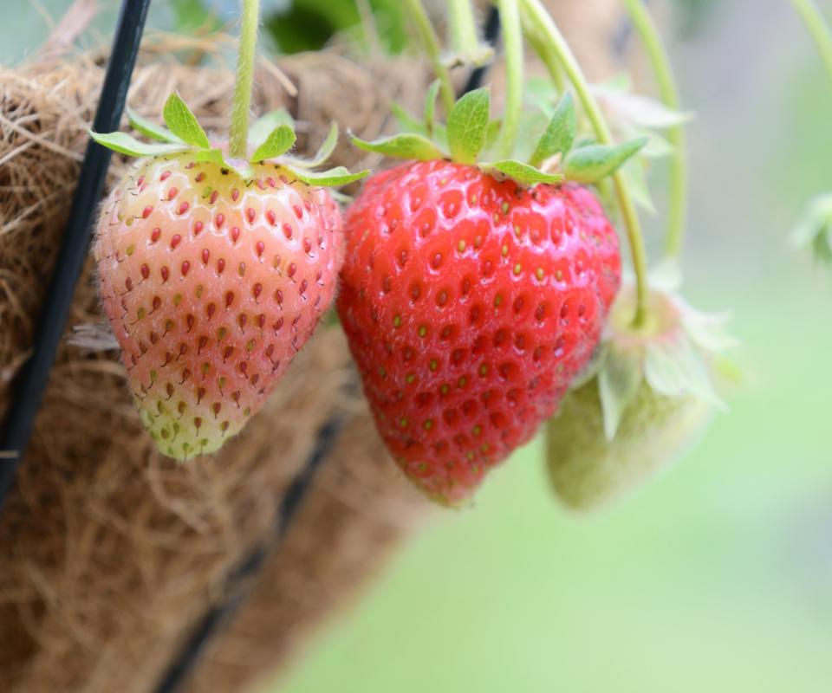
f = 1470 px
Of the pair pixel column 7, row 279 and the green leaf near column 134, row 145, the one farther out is pixel column 7, row 279.
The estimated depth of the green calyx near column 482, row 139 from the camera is 18.4 centimetres.
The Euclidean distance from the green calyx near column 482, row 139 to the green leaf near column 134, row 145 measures 4.3 centimetres.
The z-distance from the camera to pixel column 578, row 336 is 18.8 centimetres.
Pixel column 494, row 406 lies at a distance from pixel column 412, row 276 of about 2.1 centimetres.
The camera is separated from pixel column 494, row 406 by 19.0 centimetres.
